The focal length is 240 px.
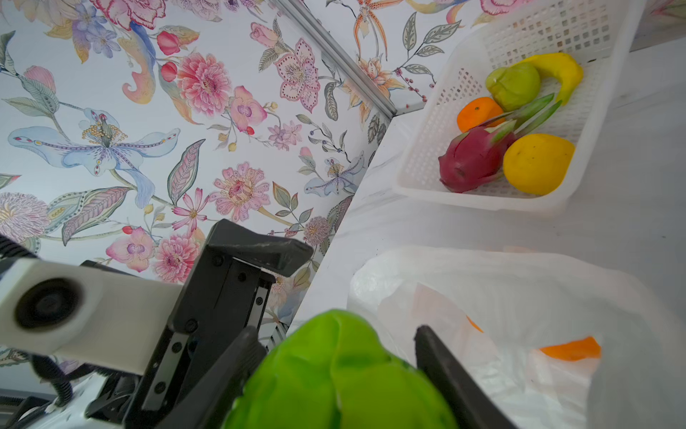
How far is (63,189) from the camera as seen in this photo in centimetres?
48.4

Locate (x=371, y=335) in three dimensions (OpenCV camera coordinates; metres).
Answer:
(0.012, 0.039, 0.075)

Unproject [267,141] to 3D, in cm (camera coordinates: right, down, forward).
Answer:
(-18.3, -16.0, 66.5)

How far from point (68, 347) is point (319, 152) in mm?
661

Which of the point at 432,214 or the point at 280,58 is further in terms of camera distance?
the point at 280,58

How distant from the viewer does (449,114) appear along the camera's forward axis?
48.9 cm

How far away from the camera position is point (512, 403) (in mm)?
270

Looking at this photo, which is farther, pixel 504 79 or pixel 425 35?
pixel 425 35

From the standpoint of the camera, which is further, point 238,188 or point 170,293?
point 238,188

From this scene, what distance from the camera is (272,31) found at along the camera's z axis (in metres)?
0.64

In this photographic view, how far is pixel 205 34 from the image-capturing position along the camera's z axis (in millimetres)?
568

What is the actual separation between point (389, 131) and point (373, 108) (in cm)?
11.4

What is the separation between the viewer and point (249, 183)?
0.66 m

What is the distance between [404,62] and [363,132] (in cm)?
23.1

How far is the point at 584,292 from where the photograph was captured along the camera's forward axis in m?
0.12

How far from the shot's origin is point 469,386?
63 millimetres

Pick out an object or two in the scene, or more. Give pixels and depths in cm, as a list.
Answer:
- banana (556, 67): 37.9 cm
- round yellow fruit (536, 163): 30.1 cm
- paler green fruit (513, 83): 40.2 cm
- magenta dragon fruit (472, 159): 37.2 cm

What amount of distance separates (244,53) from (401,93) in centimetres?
45.5
